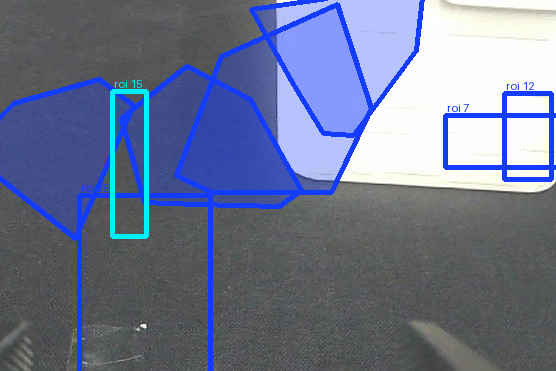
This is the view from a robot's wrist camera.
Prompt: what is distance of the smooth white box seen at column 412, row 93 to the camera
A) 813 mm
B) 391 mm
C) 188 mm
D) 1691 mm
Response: B)

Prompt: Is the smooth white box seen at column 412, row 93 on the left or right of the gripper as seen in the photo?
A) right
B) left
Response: A)

